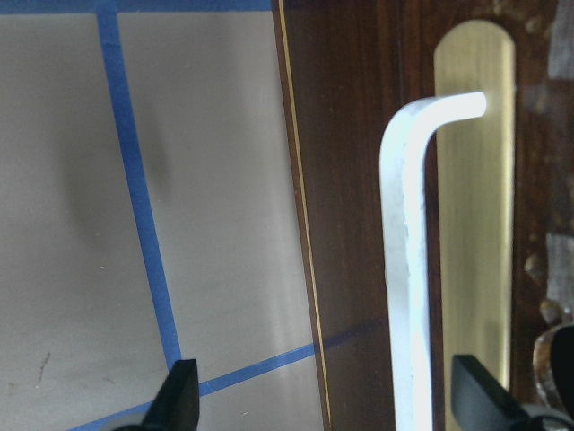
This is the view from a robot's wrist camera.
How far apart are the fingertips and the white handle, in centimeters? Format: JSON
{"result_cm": 9.6}
